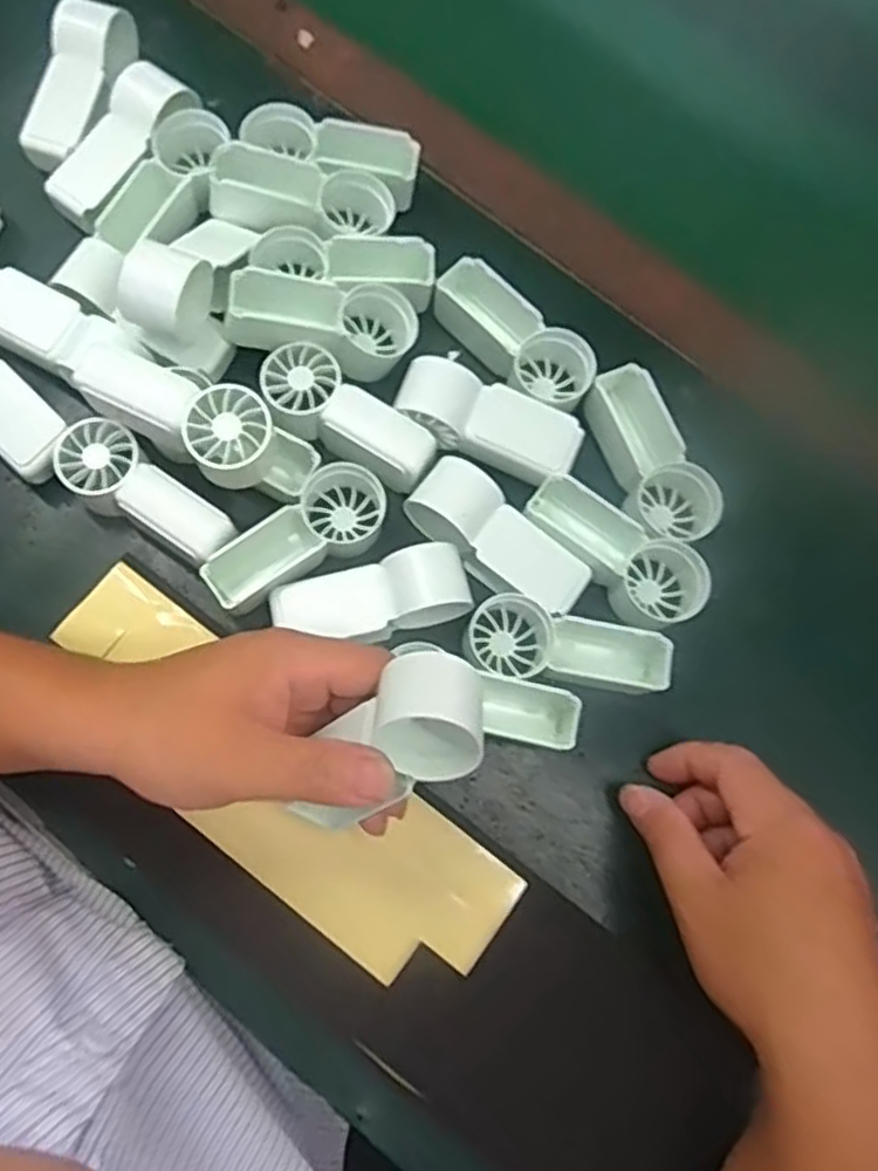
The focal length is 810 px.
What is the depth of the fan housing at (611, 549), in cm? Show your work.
Edge pixels: (525, 505), (702, 609)
Actual size ≈ 10.1 cm
Size in the image = √((702 - 525)² + (609 - 505)²) = 205 px
Depth = focal length · actual size / size in the image = 810 · 10.1 / 205 = 39.9 cm
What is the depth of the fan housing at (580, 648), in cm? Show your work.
Edge pixels: (466, 629), (672, 658)
Actual size ≈ 10.0 cm
Size in the image = √((672 - 466)² + (658 - 629)²) = 208 px
Depth = focal length · actual size / size in the image = 810 · 10.0 / 208 = 38.9 cm
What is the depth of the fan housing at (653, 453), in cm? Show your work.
Edge pixels: (598, 376), (699, 539)
Actual size ≈ 9.7 cm
Size in the image = √((699 - 598)² + (539 - 376)²) = 192 px
Depth = focal length · actual size / size in the image = 810 · 9.7 / 192 = 40.9 cm
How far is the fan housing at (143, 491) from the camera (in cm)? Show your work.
Edge pixels: (64, 429), (210, 556)
Actual size ≈ 9.4 cm
Size in the image = √((210 - 64)² + (556 - 429)²) = 194 px
Depth = focal length · actual size / size in the image = 810 · 9.4 / 194 = 39.2 cm
